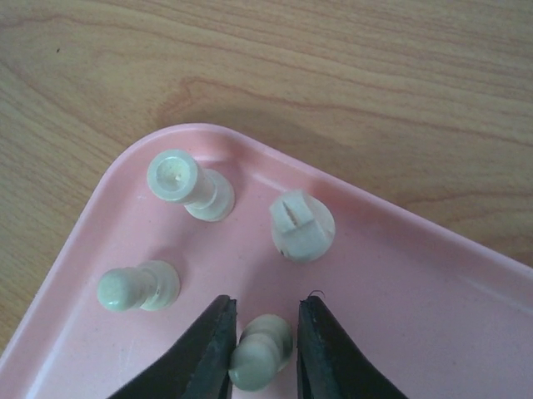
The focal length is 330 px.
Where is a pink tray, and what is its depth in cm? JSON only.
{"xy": [434, 305], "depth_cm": 9.3}
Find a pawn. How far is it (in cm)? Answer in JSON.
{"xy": [148, 286], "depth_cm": 9.3}
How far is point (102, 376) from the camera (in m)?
0.11
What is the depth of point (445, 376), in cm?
8.9
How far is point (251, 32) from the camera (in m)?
0.12
